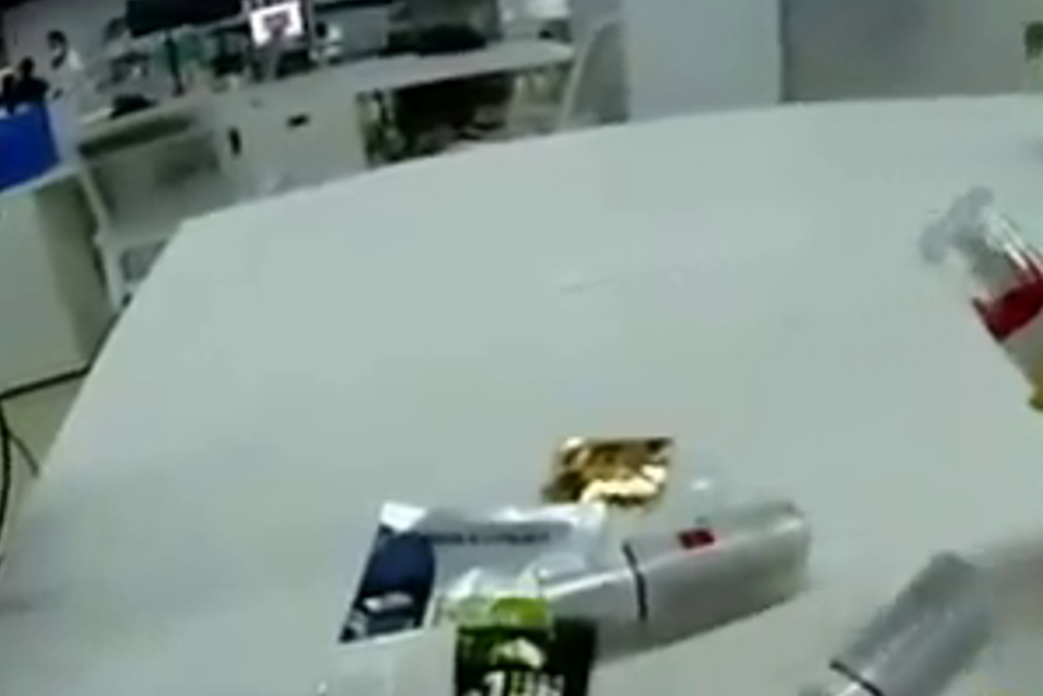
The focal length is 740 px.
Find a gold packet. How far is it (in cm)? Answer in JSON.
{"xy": [596, 470], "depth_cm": 40.9}
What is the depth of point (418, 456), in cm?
43.6
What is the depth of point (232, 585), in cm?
34.5
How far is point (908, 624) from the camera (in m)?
0.26
